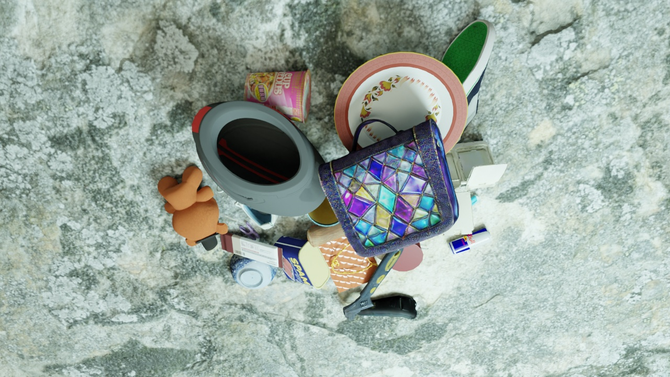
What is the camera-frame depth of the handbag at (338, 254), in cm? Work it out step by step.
Opposite edges: (315, 225), (352, 288)
Actual size parallel to the image plane ≈ 16.4 cm
Apparent size = √((352 − 315)² + (288 − 225)²) = 73 px
Focal length ≈ 480 px
Distance = focal length × actual size / apparent size = 480 × 16.4 / 73 = 107.8 cm
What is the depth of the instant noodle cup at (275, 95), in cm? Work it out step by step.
Opposite edges: (243, 96), (310, 96)
Actual size parallel to the image plane ≈ 12.1 cm
Apparent size = 310 − 243 = 67 px
Distance = focal length × actual size / apparent size = 480 × 12.1 / 67 = 86.7 cm
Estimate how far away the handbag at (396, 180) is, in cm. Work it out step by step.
Opposite edges: (335, 215), (449, 169)
Actual size parallel to the image plane ≈ 21.0 cm
Apparent size = √((449 − 335)² + (215 − 169)²) = 123 px
Distance = focal length × actual size / apparent size = 480 × 21.0 / 123 = 82.0 cm
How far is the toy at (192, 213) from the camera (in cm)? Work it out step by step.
Opposite edges: (184, 170), (215, 246)
Actual size parallel to the image plane ≈ 16.9 cm
Apparent size = √((215 − 184)² + (246 − 170)²) = 82 px
Distance = focal length × actual size / apparent size = 480 × 16.9 / 82 = 98.9 cm
